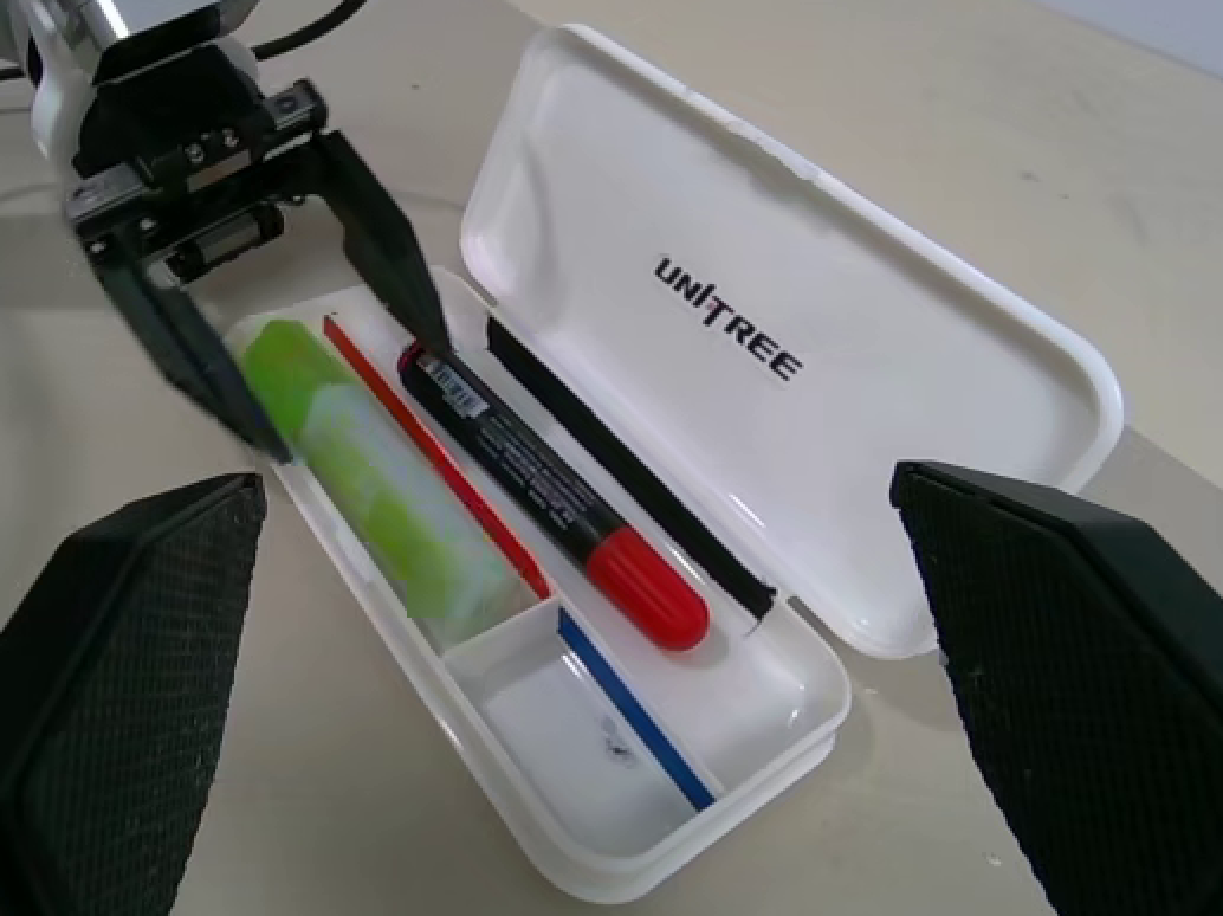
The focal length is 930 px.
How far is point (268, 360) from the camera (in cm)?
27.3
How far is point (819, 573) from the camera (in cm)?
23.1
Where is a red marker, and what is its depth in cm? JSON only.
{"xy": [632, 576], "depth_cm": 23.0}
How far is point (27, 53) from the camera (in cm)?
25.8
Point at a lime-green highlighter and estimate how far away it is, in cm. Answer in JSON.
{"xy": [434, 552], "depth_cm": 22.9}
